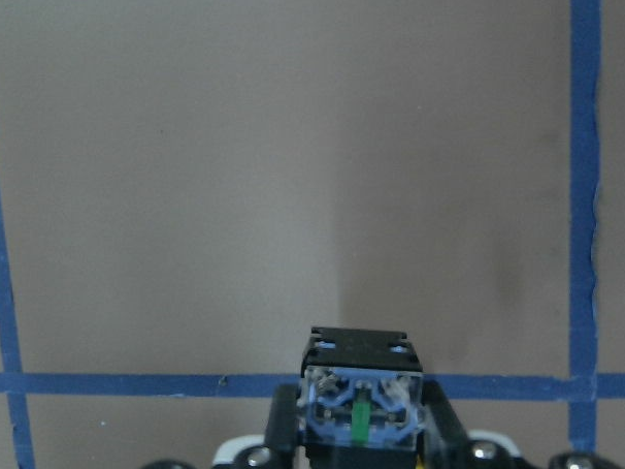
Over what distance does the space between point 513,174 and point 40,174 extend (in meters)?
0.19

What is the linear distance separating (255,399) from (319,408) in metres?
0.07

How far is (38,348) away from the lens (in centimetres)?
21.3

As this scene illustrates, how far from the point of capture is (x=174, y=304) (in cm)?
19.9

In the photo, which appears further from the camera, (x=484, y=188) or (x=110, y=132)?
(x=110, y=132)

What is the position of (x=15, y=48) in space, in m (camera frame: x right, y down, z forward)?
(-0.122, -0.077, 0.199)

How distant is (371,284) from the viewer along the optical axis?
0.601ft

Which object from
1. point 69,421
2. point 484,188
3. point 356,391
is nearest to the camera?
point 356,391

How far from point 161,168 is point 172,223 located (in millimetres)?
22

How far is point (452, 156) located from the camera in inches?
6.81

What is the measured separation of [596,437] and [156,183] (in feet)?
0.64

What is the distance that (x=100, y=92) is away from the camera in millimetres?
194

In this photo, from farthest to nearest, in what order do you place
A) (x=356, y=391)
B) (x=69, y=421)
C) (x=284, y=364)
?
(x=69, y=421) → (x=284, y=364) → (x=356, y=391)

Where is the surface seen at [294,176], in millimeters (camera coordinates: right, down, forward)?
(-7, -22, 184)

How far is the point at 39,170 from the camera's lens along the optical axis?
0.20 metres

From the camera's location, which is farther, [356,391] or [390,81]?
[390,81]

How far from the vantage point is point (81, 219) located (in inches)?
7.96

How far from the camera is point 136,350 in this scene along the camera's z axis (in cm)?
20.4

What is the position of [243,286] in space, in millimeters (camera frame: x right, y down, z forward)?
(-28, 21, 193)

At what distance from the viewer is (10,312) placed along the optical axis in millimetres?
213

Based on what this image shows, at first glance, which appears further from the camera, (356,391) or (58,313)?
(58,313)

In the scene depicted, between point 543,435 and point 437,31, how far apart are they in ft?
0.50

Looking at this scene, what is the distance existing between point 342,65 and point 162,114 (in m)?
0.07
